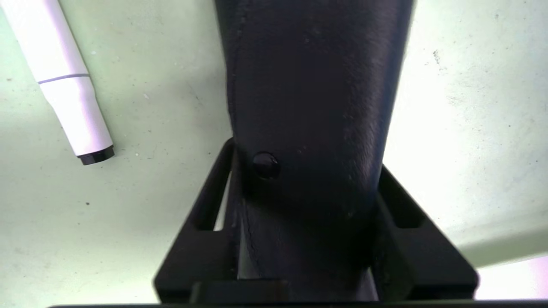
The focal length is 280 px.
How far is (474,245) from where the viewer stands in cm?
15.6

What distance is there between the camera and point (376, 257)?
94 millimetres

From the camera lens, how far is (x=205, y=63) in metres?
0.123

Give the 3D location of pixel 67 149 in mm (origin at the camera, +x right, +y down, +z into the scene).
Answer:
(-99, -3, 131)

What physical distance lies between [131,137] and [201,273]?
8.5 centimetres

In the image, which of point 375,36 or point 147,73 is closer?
point 375,36

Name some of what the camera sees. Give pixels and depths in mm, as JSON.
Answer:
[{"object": "case", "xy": [308, 85], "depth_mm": 86}]

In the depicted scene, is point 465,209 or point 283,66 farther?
point 465,209

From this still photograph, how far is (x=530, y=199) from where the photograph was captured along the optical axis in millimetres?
150

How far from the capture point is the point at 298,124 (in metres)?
0.091

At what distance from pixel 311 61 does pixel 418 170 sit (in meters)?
0.093

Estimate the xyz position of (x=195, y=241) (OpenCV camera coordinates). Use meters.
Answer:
(-0.023, 0.026, 0.082)

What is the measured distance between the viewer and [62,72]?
4.23 inches

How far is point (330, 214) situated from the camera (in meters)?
0.097

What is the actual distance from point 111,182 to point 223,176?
6.4cm

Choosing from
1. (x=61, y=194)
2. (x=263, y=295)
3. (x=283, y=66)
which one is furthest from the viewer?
(x=61, y=194)

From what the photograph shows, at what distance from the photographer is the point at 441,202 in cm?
14.8
